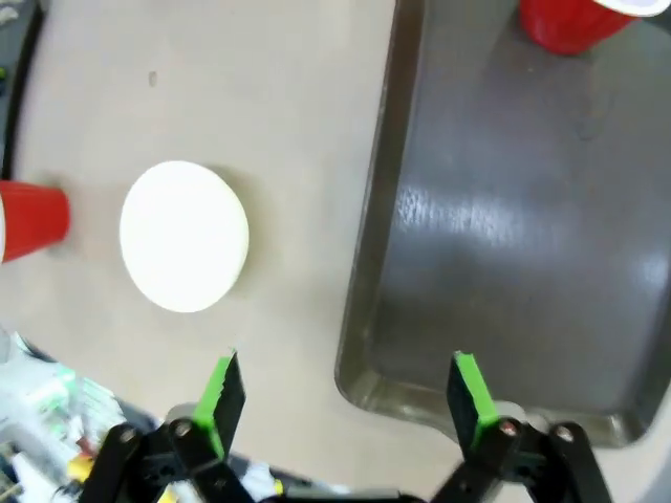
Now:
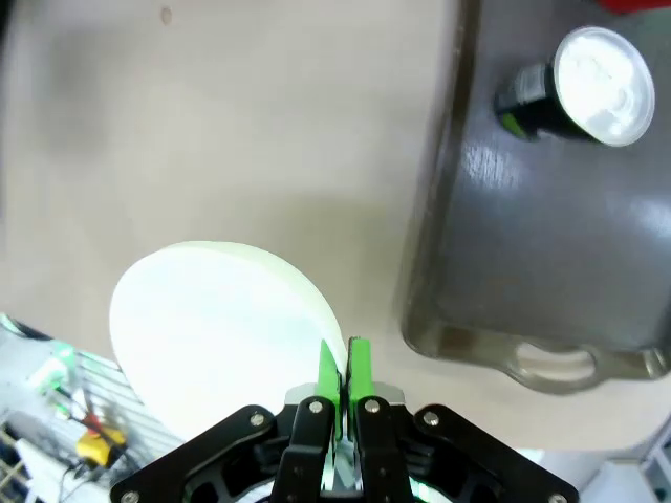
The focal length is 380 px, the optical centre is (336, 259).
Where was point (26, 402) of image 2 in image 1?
[25, 417]
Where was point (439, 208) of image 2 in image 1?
[373, 264]
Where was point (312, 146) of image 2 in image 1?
[262, 204]
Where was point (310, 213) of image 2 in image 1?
[259, 265]
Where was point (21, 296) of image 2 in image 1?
[27, 315]
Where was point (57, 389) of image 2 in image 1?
[56, 409]
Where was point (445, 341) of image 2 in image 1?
[379, 394]
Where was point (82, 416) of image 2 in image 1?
[77, 437]
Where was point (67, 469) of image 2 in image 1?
[58, 488]
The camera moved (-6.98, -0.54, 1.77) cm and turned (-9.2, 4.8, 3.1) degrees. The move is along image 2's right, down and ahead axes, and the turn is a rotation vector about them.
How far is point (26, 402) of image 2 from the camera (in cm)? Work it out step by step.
Match in image 1: (25, 417)
Lens distortion: too large to triangulate
Estimated depth: about 50.2 cm
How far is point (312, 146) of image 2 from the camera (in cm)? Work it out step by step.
Match in image 1: (262, 204)
Lens distortion: small
Corrected for the turn = (262, 204) rotated by (9.2, -4.8, -3.1) degrees = (220, 143)
Shift in x = 220 - 312 = -92 px
Pixels from centre = 220 - 336 = -116 px
Depth = (focal length * move right - pixels from centre * move ahead) / shift = (380 * (-6.98) - (-116) * 1.77) / (-92) = (-2652.4 - (-205.32)) / (-92) = -2447.08 / (-92) = 26.6 cm
